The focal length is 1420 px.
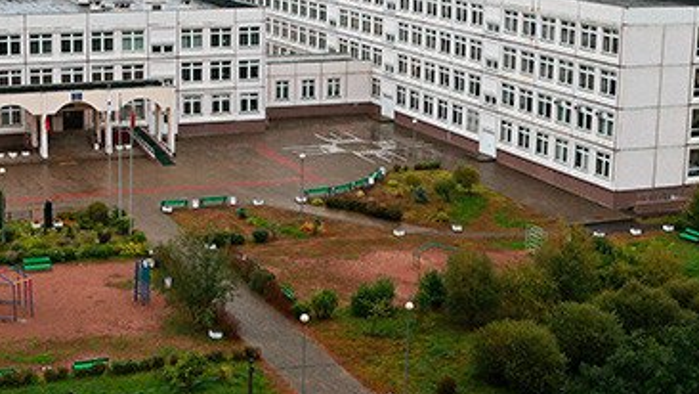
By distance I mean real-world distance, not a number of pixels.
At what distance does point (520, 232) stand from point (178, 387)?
20.2 meters

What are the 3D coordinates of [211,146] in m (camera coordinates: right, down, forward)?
(-6.53, -2.38, 67.03)

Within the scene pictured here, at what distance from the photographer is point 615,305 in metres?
37.8

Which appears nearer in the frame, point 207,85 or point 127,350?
point 127,350

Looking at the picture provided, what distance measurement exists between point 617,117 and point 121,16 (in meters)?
24.9

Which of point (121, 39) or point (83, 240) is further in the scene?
point (121, 39)

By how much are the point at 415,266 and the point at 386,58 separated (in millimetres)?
28736

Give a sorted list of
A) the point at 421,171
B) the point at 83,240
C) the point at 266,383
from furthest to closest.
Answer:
the point at 421,171
the point at 83,240
the point at 266,383

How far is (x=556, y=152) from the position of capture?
196 ft

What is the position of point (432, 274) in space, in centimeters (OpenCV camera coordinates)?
(248, 231, 4252)

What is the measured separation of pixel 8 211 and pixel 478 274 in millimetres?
20937

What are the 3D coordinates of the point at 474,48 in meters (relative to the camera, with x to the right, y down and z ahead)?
(5.74, -6.79, 65.95)

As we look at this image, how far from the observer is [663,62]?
5565 cm

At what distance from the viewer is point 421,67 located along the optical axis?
70999 millimetres

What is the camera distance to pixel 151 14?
67.6 m

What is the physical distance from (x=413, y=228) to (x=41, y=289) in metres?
14.9

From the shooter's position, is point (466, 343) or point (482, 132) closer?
point (466, 343)

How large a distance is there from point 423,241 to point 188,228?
8.45 meters

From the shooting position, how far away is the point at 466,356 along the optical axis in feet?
127

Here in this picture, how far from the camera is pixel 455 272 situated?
134 feet

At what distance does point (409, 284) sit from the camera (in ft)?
148

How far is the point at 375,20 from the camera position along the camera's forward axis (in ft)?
247

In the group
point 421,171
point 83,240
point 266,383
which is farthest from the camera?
point 421,171
